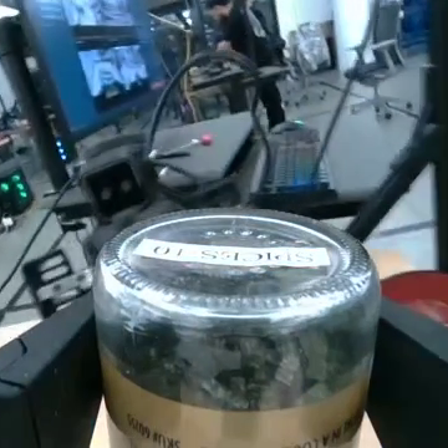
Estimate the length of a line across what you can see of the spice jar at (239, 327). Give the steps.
Real span ≈ 5.3 cm
Opposite edges: (96, 327), (376, 327)
Span in pixels = 376 - 96 = 280 px
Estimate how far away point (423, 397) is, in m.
0.070
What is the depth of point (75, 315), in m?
0.086
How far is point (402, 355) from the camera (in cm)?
7.5
